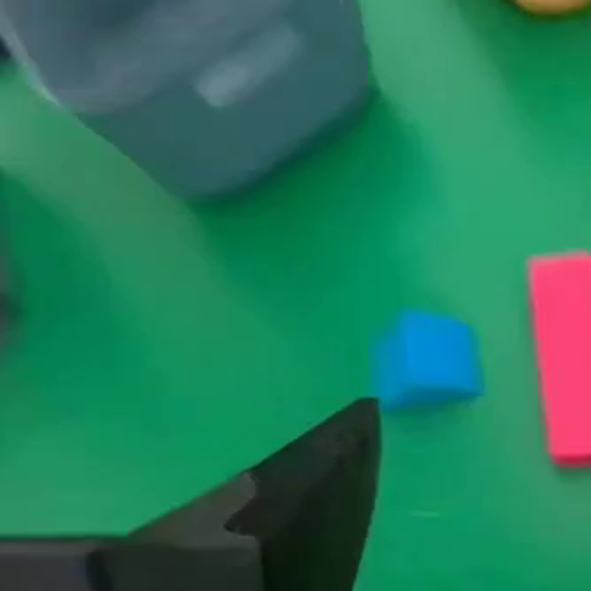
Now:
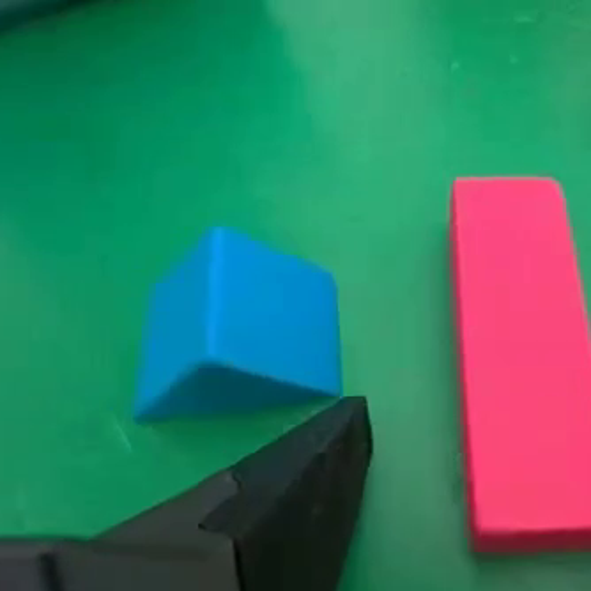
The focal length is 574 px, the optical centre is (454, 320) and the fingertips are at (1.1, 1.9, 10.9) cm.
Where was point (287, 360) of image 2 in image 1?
[453, 376]
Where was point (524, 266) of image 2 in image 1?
[575, 315]
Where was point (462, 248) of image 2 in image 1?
[536, 304]
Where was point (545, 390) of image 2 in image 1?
[587, 382]
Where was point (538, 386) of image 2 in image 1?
[583, 381]
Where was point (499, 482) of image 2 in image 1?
[563, 429]
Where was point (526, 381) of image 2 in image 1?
[577, 378]
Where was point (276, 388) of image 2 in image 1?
[448, 392]
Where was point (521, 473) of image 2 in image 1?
[574, 425]
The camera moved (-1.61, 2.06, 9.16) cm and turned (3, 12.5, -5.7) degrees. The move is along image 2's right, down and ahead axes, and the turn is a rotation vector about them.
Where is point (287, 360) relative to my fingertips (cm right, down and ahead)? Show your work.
Same point in image 1: (453, 376)
Lens distortion: small
With the camera's turn undone = (453, 376) rotated by (-3, -12.5, 5.7) degrees = (318, 402)
Shift in y = 402 − 360 = 42 px
Pixels from centre = 402 − 320 = 82 px
Depth = (focal length × move down − pixels from centre × move ahead) / shift = (574 × 2.06 − 82 × 9.16) / 42 = (1182.44 − 751.12) / 42 = 431.32 / 42 = 10.3 cm
Right of the camera = (x − centre x) × depth / focal length = (287 − 454) × 10.3 / 574 = -3.0 cm
Down from the camera = (y − centre y) × depth / focal length = (360 − 320) × 10.3 / 574 = 0.7 cm
Offset = (right, down, depth) − fingertips = (-3.0, 0.7, 10.3) − (1.1, 1.9, 10.9) = (-4.1, -1.2, -0.6) cm
Is that point where the fingertips would close? maybe
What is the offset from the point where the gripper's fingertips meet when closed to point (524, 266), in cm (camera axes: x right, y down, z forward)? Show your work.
Same point in image 1: (575, 315)
Lens distortion: small
With the camera's turn undone = (575, 315) rotated by (-3, -12.5, 5.7) degrees = (447, 351)
Shift in y = 351 − 266 = 85 px
Pixels from centre = 351 − 320 = 31 px
Depth = (focal length × move down − pixels from centre × move ahead) / shift = (574 × 2.06 − 31 × 9.16) / 85 = (1182.44 − 283.96) / 85 = 898.48 / 85 = 10.6 cm
Right of the camera = (x − centre x) × depth / focal length = (524 − 454) × 10.6 / 574 = 1.3 cm
Down from the camera = (y − centre y) × depth / focal length = (266 − 320) × 10.6 / 574 = -1.0 cm
Offset = (right, down, depth) − fingertips = (1.3, -1.0, 10.6) − (1.1, 1.9, 10.9) = (0.2, -2.9, -0.3) cm
Is that point where the fingertips would close? no
